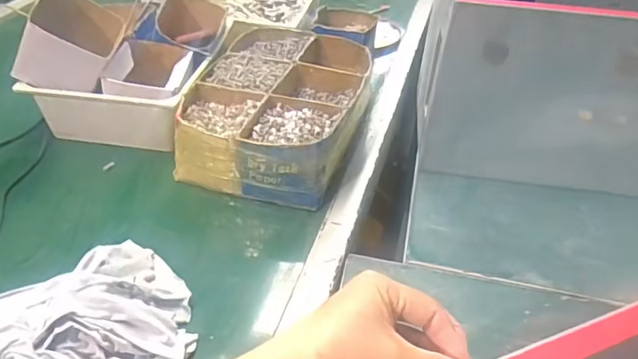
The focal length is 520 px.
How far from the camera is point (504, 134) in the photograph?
2.889 feet

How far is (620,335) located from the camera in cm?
31.4

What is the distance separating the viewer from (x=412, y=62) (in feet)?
4.072

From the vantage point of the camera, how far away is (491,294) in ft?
2.408

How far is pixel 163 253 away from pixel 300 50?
20.33 inches

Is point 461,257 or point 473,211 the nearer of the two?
point 461,257

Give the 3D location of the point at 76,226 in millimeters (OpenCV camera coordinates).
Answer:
(-366, 70, 792)

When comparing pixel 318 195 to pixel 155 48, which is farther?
pixel 155 48

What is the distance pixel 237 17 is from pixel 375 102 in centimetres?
43.3

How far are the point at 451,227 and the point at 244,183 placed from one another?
343 mm

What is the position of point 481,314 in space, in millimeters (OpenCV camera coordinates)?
(218, 181, 706)

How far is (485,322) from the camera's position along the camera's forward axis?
0.697m

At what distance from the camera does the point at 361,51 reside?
3.487ft

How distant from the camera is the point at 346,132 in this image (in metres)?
0.876

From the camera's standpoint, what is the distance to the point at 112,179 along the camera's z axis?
2.872ft

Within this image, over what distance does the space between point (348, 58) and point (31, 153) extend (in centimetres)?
61.8

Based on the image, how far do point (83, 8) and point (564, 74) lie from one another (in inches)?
32.16

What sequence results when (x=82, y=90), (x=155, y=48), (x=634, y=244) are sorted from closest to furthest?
(x=634, y=244)
(x=82, y=90)
(x=155, y=48)

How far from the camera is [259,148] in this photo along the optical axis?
77.7 cm

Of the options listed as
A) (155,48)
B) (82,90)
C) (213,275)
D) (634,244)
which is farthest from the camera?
(155,48)

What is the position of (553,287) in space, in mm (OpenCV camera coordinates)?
(332, 153, 742)

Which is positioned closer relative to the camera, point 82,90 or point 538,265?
point 538,265

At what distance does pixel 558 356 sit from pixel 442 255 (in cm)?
49.6
